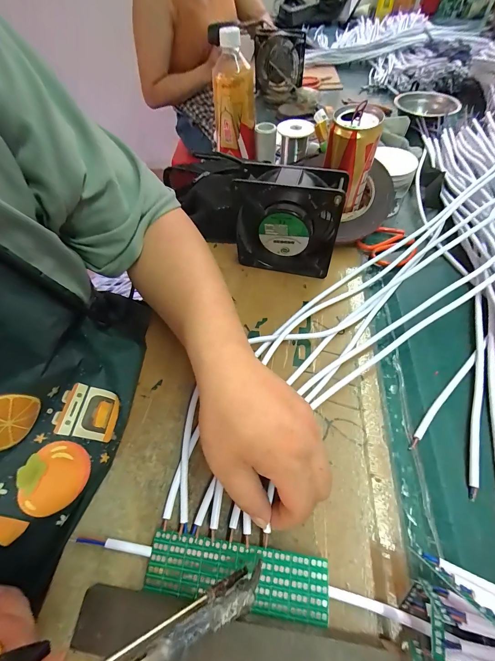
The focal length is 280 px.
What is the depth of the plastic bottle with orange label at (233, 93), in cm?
46.9
